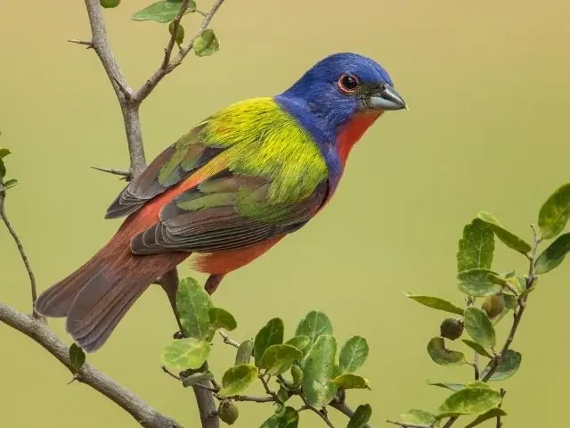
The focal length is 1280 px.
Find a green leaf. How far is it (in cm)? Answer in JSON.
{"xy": [320, 371], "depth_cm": 31.4}
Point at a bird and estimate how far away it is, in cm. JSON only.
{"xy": [227, 191], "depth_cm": 40.7}
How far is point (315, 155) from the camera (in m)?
0.432
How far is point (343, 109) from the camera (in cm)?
44.5
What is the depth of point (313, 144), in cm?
43.5
